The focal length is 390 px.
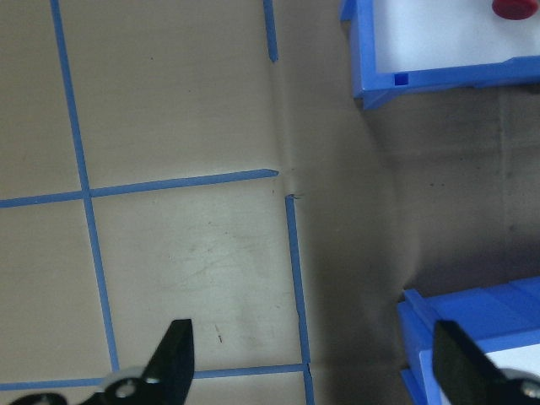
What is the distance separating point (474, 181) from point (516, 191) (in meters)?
0.046

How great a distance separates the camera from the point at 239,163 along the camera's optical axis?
44.4 cm

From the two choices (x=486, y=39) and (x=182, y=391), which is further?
(x=486, y=39)

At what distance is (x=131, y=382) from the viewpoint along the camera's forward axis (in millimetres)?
106

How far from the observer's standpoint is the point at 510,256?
0.432 m

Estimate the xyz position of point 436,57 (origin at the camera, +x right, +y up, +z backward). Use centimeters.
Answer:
(16.8, 15.0, -40.2)

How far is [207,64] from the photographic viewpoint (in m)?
0.434

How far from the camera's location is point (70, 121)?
45.3cm

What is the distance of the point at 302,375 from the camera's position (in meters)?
0.467

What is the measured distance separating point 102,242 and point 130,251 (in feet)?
0.117

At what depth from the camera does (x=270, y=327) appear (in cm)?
46.3

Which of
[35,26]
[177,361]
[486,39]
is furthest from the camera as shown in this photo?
[35,26]

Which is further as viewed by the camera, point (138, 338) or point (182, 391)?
point (138, 338)

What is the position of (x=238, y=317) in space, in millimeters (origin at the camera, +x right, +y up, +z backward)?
(-42, -137, -465)

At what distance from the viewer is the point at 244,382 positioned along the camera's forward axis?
0.473m

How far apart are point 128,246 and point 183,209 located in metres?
0.082

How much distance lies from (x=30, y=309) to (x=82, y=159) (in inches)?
7.89

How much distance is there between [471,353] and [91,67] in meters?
0.467

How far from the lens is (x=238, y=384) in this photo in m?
0.474

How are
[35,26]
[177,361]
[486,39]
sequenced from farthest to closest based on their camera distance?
1. [35,26]
2. [486,39]
3. [177,361]

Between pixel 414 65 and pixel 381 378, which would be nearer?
pixel 414 65

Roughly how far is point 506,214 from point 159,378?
43.2cm

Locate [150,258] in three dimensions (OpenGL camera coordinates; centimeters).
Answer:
(-14.6, -6.6, -46.5)
